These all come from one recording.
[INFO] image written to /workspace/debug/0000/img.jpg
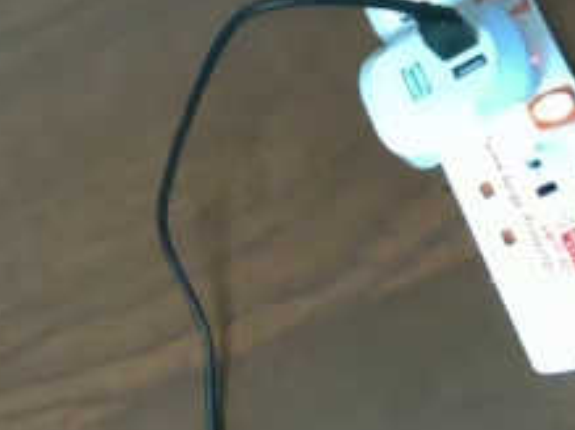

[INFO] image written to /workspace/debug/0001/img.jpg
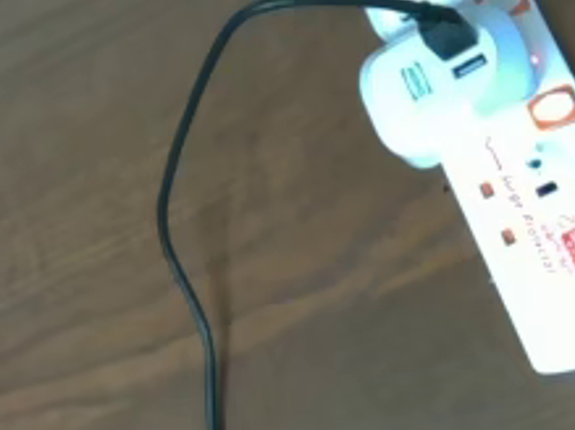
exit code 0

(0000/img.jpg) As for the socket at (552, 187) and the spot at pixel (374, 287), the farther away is the spot at pixel (374, 287).
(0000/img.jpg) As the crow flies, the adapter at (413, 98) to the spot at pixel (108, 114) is 20.1 centimetres.
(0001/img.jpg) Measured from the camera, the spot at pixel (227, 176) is 44.0 centimetres away.
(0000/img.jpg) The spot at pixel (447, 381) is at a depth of 37.4 centimetres.
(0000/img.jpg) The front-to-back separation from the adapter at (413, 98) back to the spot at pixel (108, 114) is 13.6 centimetres.
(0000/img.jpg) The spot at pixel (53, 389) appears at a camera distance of 46.0 centimetres.
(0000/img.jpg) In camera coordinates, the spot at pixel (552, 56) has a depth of 36.0 centimetres.
